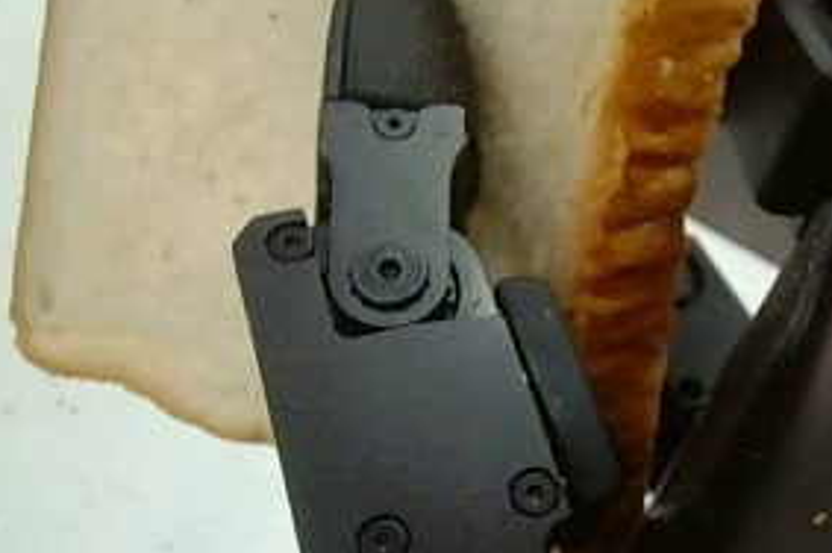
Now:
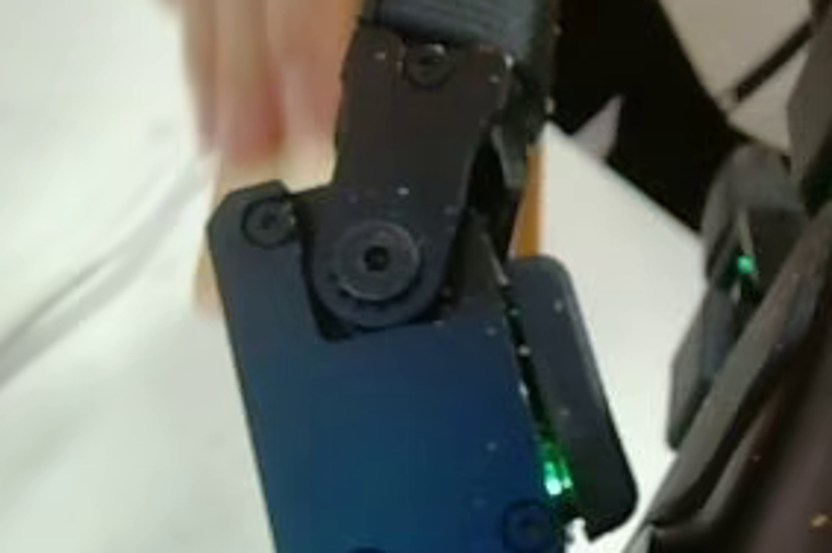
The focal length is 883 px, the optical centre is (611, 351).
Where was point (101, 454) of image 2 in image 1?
out of view
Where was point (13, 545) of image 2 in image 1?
out of view
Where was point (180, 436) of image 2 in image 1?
out of view
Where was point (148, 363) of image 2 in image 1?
out of view
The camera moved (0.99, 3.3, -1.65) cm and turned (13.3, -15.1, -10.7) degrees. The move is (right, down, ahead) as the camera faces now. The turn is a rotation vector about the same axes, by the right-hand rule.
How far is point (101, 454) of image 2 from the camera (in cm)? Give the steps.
Same point in image 1: out of view, so can't triangulate
Depth: about 22.7 cm
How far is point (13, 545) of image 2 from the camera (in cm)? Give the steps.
Same point in image 1: out of view, so can't triangulate
Depth: about 20.2 cm
